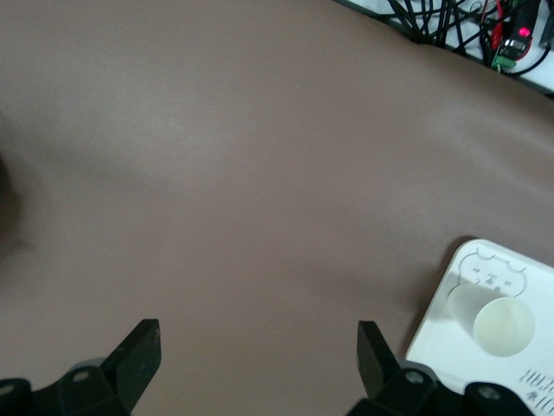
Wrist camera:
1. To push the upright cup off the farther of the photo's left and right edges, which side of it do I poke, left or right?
right
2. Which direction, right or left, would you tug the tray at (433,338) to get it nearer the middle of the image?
left
